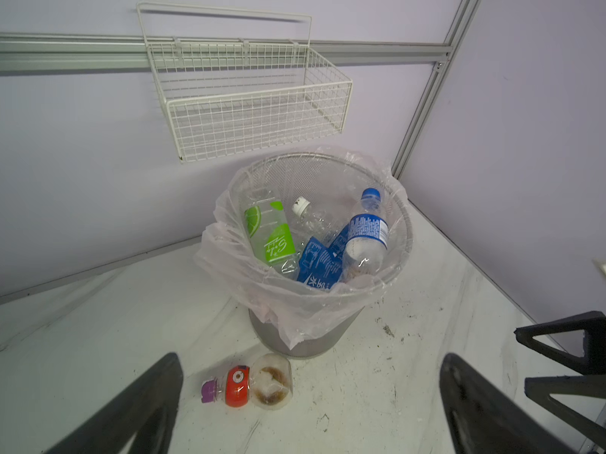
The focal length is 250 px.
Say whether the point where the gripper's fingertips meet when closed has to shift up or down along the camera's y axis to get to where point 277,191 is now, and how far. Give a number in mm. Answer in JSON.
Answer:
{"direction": "up", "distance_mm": 108}

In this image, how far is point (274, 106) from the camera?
20.48 inches

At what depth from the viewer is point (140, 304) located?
529 mm

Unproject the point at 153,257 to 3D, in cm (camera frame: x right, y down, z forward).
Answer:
(-34.2, 6.4, 60.2)

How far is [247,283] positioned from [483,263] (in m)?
0.767

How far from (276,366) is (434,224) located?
0.673 metres

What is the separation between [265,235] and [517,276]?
0.721 m

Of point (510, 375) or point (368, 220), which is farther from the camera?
point (510, 375)

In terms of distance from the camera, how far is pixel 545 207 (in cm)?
57.9

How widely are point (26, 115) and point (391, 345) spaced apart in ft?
2.312

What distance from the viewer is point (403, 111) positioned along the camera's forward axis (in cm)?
74.7

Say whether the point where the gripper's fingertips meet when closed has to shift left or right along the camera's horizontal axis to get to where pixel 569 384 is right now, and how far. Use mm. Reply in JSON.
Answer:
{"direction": "right", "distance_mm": 209}

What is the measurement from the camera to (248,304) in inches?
13.07

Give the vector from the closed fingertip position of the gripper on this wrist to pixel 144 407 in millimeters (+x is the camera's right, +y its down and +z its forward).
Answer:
(-48, -1, -19)

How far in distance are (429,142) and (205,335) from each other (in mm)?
793

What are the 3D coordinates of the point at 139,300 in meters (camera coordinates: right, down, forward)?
(-0.331, 0.139, 0.535)

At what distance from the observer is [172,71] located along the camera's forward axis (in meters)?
0.409

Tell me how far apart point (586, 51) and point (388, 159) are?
0.492m

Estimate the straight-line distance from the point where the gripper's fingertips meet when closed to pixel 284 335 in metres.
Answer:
0.206

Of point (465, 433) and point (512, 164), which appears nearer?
point (465, 433)

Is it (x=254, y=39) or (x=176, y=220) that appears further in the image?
(x=176, y=220)

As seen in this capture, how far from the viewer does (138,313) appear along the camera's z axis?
1.701ft

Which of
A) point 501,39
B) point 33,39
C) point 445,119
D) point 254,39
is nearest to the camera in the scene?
point 33,39

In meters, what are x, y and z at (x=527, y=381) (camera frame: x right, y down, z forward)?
(0.195, 0.125, 0.215)

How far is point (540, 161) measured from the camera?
56.3 centimetres

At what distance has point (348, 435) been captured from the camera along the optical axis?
428 millimetres

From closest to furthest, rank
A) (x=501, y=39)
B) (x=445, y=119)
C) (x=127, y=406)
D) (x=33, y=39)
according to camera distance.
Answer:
(x=127, y=406) → (x=33, y=39) → (x=501, y=39) → (x=445, y=119)
